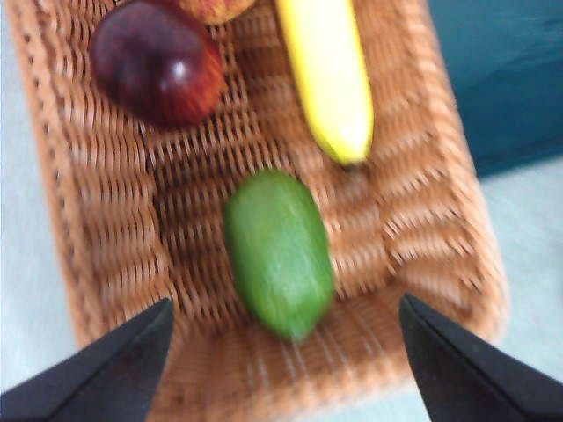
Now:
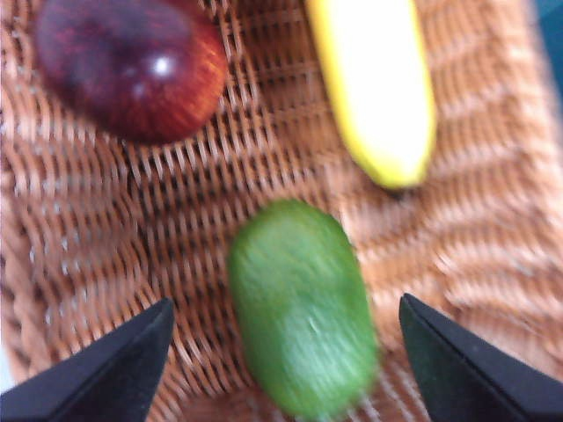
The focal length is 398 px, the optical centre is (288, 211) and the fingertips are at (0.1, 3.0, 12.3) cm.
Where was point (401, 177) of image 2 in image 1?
[351, 154]
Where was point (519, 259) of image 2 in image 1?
[436, 216]
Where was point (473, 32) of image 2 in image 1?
[398, 53]
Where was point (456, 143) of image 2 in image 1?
[390, 132]
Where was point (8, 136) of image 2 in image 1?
[67, 118]
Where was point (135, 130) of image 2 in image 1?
[160, 116]
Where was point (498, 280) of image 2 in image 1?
[424, 235]
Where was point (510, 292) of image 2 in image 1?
[432, 242]
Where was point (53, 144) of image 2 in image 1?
[95, 129]
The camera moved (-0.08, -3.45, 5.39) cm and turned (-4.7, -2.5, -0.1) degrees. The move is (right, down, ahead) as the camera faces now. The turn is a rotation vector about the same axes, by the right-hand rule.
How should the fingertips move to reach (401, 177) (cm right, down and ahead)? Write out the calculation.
In image 1: (351, 154)
Lens distortion: small
With the camera's turn undone = (351, 154) rotated by (4.7, 2.5, 0.1) degrees = (370, 120)
Disparity in y = 120 − 177 = -57 px
Pixels from centre = 120 − 211 = -91 px
Depth = (focal length × move down − pixels from centre × move ahead) / disparity = (398 × (-3.45) − (-91) × 5.39) / (-57) = (-1373.1 − (-490.49)) / (-57) = -882.61 / (-57) = 15.5 cm
Right of the camera = (x − centre x) × depth / focal length = (401 − 288) × 15.5 / 398 = 4.4 cm
Down from the camera = (y − centre y) × depth / focal length = (177 − 211) × 15.5 / 398 = -1.3 cm
Offset = (right, down, depth) − fingertips = (4.4, -1.3, 15.5) − (0.1, 3.0, 12.3) = (4.3, -4.3, 3.2) cm
If I closed now, would that point be between the fingertips? no
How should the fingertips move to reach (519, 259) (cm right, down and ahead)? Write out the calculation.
In image 1: (436, 216)
Lens distortion: small
With the camera's turn undone = (436, 216) rotated by (4.7, 2.5, 0.1) degrees = (457, 183)
Disparity in y = 183 − 259 = -76 px
Pixels from centre = 183 − 211 = -28 px
Depth = (focal length × move down − pixels from centre × move ahead) / disparity = (398 × (-3.45) − (-28) × 5.39) / (-76) = (-1373.1 − (-150.92)) / (-76) = -1222.18 / (-76) = 16.1 cm
Right of the camera = (x − centre x) × depth / focal length = (519 − 288) × 16.1 / 398 = 9.3 cm
Down from the camera = (y − centre y) × depth / focal length = (259 − 211) × 16.1 / 398 = 1.9 cm
Offset = (right, down, depth) − fingertips = (9.3, 1.9, 16.1) − (0.1, 3.0, 12.3) = (9.2, -1.1, 3.8) cm
If I closed now, would that point be between the fingertips? no
